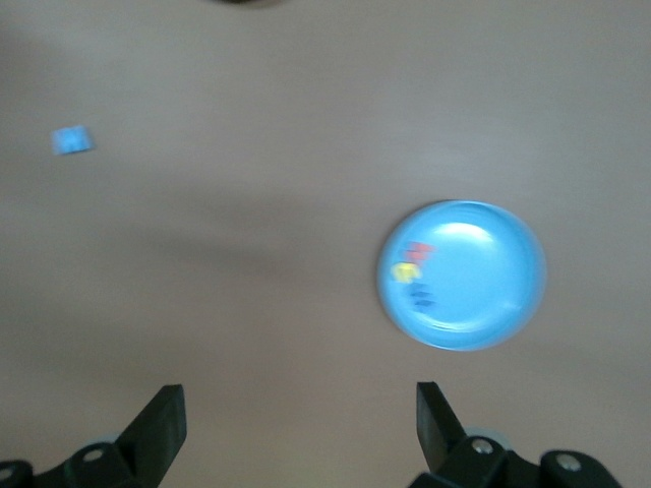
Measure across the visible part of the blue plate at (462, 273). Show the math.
Actual span ≈ 19.6 cm
Edges: (447, 348), (476, 201)
Apparent span = √((476 - 447)² + (348 - 201)²) = 150 px
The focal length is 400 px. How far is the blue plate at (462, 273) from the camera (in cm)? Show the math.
Depth = focal length × actual span / apparent span = 400 × 19.6 / 150 = 52.3 cm
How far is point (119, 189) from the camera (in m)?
0.530
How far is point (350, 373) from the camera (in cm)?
55.8
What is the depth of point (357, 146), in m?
0.503
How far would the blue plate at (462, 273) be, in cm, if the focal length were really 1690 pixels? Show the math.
Depth = focal length × actual span / apparent span = 1690 × 19.6 / 150 = 220.8 cm
